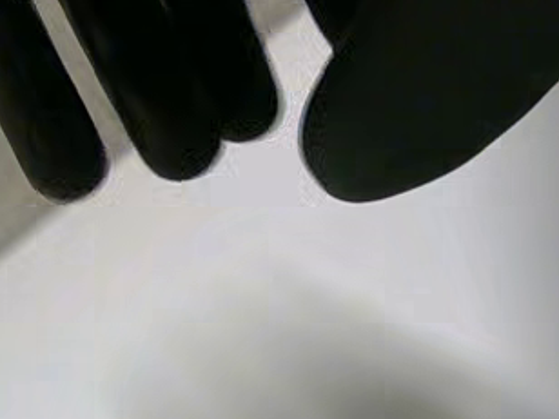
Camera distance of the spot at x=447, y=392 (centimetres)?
31.3

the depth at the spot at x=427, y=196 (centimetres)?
40.9

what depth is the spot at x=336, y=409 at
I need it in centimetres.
33.0

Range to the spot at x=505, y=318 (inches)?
13.0

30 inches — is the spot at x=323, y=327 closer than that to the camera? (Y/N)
Y

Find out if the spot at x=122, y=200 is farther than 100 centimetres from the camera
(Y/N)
N

